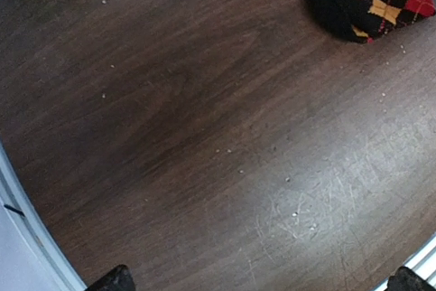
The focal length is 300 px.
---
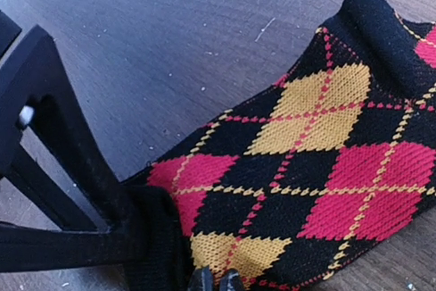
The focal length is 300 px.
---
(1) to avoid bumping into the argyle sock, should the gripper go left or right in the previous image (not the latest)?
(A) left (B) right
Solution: (A) left
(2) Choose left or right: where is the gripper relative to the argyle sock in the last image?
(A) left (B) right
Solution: (A) left
